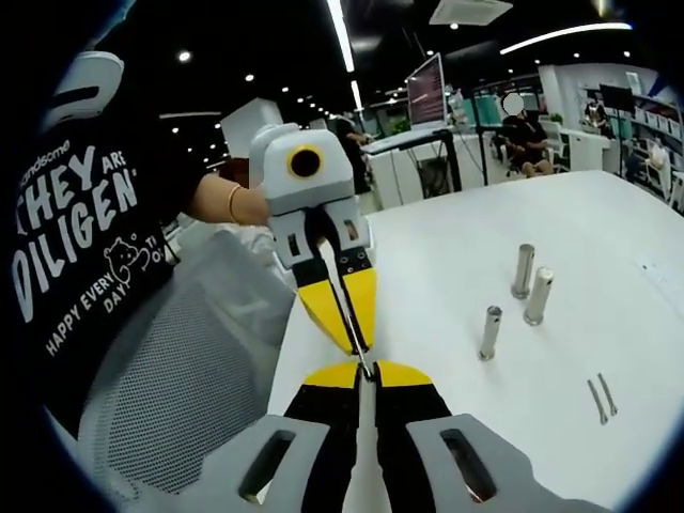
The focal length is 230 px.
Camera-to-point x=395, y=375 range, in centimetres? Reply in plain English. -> The distance from the camera to point x=395, y=375 is 8.7 centimetres.
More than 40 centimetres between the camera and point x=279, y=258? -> no
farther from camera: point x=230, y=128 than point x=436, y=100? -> yes
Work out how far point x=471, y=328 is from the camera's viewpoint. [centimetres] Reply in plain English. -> Point x=471, y=328 has a depth from the camera of 21.5 centimetres.
